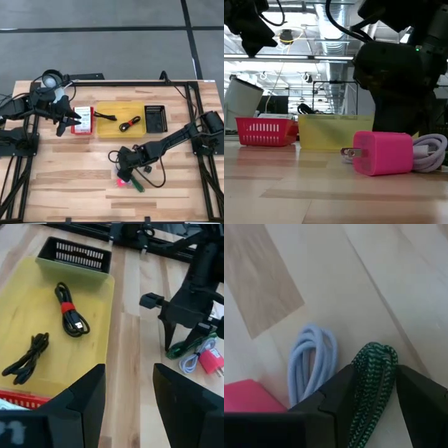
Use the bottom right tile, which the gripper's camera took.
Query: Tell me how the hand must move, in its own frame, to be at the pink plug charger at (241, 397). [millimeters]
Result: 69 mm left; 9 mm down; 11 mm back
